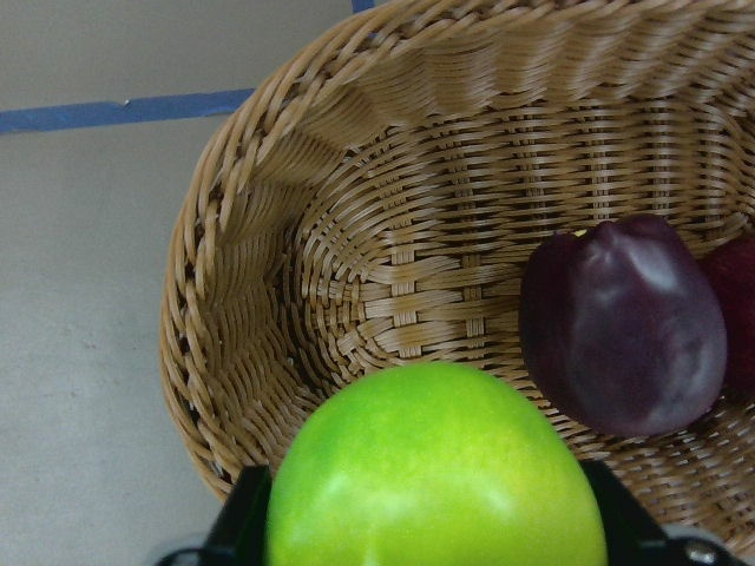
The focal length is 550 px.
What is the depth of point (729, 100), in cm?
26.0
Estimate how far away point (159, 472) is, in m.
0.272
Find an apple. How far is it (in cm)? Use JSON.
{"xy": [428, 465], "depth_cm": 12.4}
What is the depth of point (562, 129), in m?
0.256
